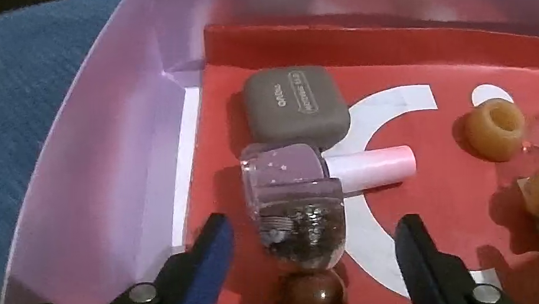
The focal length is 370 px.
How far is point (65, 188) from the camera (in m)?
0.093
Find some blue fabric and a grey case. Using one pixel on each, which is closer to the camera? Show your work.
Blue fabric: at (21, 60), depth ~ 21.8 cm
Grey case: at (290, 102), depth ~ 17.6 cm
Compare the depths: 17.6 < 21.8
Answer: grey case
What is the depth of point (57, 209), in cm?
8.6
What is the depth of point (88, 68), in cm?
11.4
